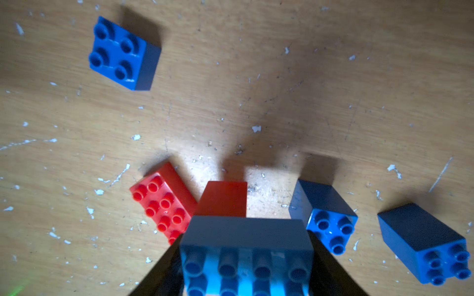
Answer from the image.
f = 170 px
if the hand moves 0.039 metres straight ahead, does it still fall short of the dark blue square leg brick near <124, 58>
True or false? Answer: True.
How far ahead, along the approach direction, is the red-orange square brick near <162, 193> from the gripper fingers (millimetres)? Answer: About 43 millimetres.
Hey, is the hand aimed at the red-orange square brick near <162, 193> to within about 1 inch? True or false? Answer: False.
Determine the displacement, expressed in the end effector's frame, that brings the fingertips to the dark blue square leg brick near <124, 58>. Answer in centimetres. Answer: Left: 7.6 centimetres, up: 8.8 centimetres, forward: 5.7 centimetres.
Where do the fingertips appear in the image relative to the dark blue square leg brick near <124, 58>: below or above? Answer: Below.
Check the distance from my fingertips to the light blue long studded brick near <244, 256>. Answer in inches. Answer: About 1.0 inches.
